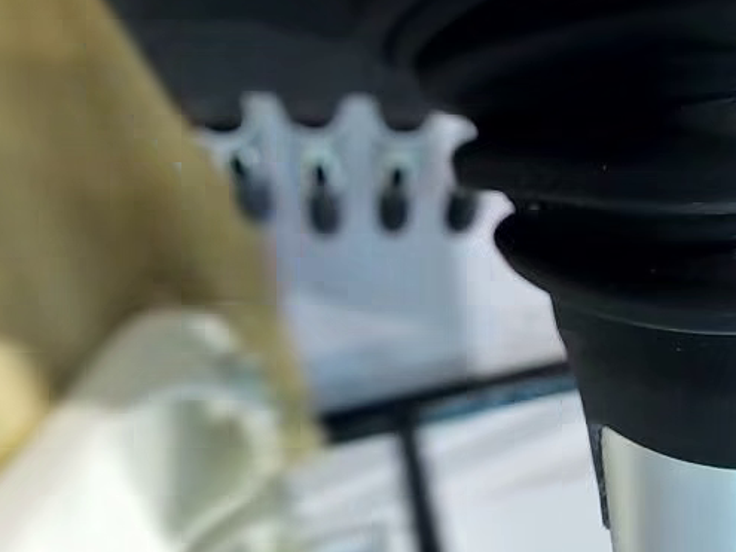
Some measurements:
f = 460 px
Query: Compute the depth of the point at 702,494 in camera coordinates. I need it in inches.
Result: 3.3 in
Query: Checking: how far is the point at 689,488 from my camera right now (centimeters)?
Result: 8.6 cm
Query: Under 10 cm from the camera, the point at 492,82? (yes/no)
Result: Yes
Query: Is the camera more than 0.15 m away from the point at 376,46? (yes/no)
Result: No
